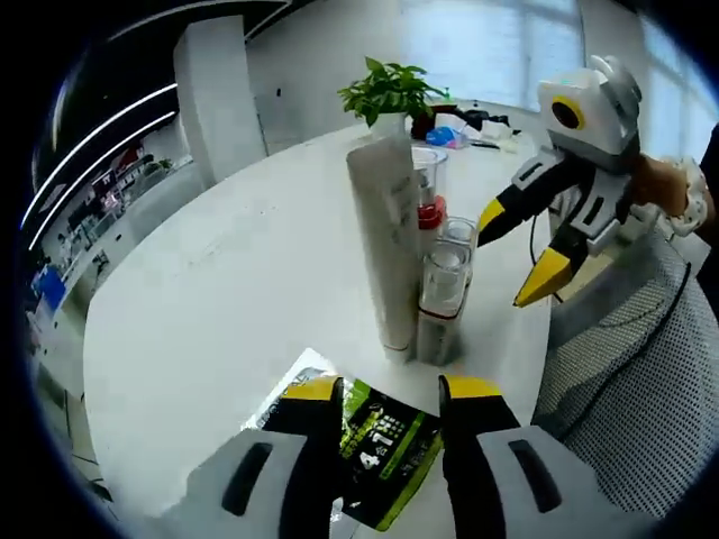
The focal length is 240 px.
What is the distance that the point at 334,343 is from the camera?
9.26 inches

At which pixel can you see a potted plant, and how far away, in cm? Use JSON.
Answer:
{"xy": [393, 90], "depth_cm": 66.9}

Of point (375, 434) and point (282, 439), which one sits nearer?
point (282, 439)

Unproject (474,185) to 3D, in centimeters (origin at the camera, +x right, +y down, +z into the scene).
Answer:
(21.1, -20.6, 48.7)

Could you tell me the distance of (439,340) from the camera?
0.569ft

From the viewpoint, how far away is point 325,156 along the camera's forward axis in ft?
2.540

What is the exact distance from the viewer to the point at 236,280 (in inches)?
12.71

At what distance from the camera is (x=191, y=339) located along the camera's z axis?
0.244 metres

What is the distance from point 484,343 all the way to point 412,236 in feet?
0.494

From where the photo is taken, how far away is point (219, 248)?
0.397 metres

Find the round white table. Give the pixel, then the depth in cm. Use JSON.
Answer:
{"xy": [212, 282], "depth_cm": 32.5}

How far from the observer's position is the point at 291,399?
79 mm

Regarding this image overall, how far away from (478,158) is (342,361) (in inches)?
28.04

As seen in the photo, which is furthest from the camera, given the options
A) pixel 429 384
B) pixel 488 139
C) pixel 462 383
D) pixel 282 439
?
pixel 488 139

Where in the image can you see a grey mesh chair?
[628, 371]

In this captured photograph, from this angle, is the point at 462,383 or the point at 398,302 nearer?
the point at 462,383

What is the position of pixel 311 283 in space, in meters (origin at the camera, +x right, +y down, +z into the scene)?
(-0.093, 0.010, 0.303)

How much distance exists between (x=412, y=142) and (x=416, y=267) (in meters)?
0.872

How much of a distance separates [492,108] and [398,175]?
209.2cm

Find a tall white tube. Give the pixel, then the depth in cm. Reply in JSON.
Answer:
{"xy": [387, 240], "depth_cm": 11.4}

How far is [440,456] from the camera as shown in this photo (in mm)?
147

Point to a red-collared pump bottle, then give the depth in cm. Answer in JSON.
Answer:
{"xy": [427, 209], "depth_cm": 15.5}
